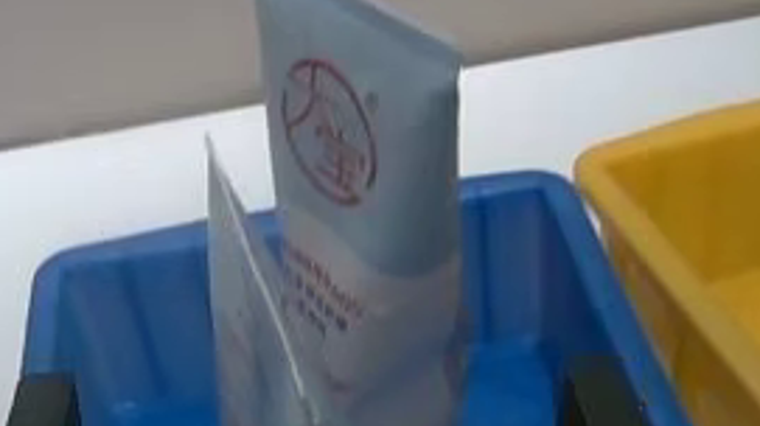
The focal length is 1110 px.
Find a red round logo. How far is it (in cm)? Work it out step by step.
Location: (323, 116)
Endpoints: (305, 60), (353, 204)
Size in pixels = √((353 - 305)² + (204 - 60)²) = 152 px
Actual size ≈ 3.8 cm
Distance = focal length · actual size / size in pixels = 1110 · 3.8 / 152 = 27.8 cm
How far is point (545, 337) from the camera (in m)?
0.392
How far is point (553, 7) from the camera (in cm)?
53.5
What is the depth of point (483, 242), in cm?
38.4
